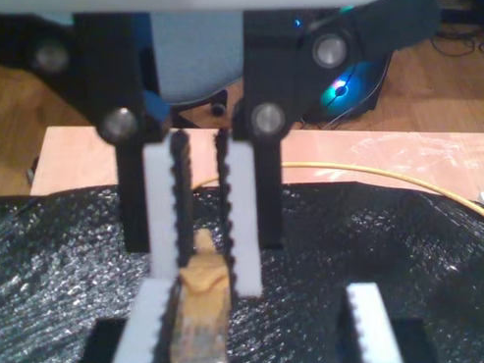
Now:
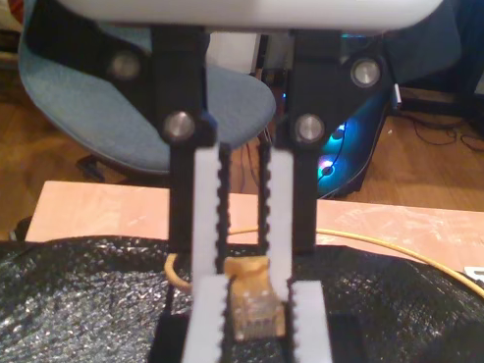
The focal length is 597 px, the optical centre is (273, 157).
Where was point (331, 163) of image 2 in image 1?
[344, 83]
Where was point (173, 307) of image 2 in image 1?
hidden
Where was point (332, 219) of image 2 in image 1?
[342, 150]
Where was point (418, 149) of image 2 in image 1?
[434, 62]
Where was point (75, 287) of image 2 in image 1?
[80, 242]
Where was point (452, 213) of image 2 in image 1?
[467, 136]
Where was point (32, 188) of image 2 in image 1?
[45, 125]
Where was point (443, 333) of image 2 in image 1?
[458, 267]
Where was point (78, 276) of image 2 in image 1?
[82, 229]
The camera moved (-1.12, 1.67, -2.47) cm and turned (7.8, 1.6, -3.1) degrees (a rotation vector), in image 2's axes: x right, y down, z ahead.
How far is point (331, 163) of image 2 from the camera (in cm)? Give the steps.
Same point in image 1: (344, 83)
Lens distortion: small
With the camera's turn undone = (344, 83) rotated by (-7.8, -1.6, 3.1) degrees = (328, 168)
Shift in y = 168 - 163 = 5 px, too small to triangulate
Depth: about 189.3 cm
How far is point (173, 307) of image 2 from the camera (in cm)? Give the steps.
Same point in image 1: hidden, so can't triangulate
Depth: about 47.1 cm
